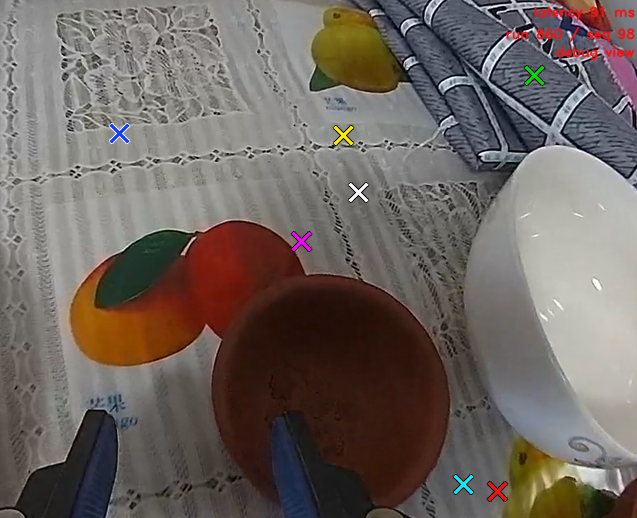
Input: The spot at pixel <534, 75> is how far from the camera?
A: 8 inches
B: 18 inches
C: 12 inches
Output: A
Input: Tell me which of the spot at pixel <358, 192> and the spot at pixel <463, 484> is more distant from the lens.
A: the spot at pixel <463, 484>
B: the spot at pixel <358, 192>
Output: B
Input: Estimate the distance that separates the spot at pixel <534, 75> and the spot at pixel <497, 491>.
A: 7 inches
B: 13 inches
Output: A
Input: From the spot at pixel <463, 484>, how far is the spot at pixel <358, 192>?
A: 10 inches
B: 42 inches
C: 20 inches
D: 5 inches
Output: D
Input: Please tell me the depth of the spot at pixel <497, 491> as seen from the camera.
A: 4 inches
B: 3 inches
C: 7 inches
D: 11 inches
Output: C
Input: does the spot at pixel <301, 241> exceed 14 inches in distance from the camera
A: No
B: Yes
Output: A
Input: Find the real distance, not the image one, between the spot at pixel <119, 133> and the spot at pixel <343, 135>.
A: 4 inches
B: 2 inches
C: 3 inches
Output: A
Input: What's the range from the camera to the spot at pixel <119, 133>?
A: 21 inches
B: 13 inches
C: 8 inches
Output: C
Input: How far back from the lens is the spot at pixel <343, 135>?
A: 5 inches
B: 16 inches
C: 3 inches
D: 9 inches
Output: D
